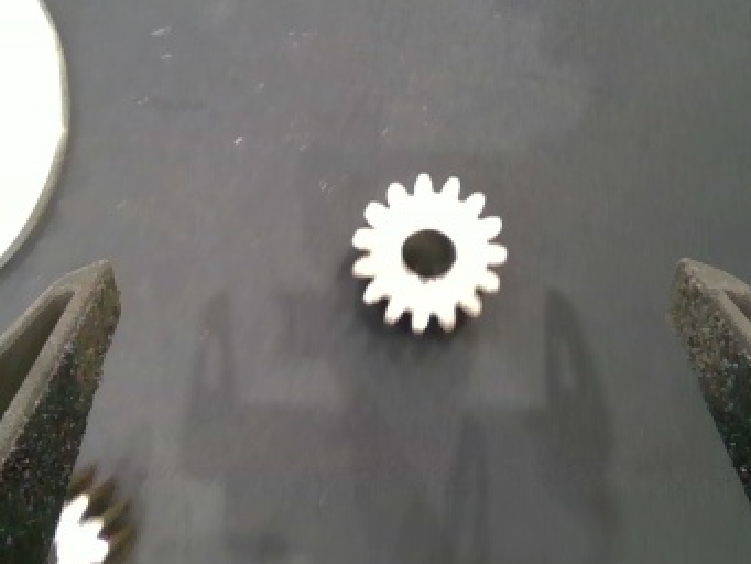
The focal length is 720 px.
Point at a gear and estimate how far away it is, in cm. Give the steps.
Position in the image: (432, 256)
Opposite edges: (429, 177), (429, 322)
Apparent size = 322 - 177 = 145 px
True size ~ 4.1 cm
Depth = focal length * true size / apparent size = 720 * 4.1 / 145 = 20.4 cm
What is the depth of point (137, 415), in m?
0.234
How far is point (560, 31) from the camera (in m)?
0.218
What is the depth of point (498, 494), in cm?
22.6
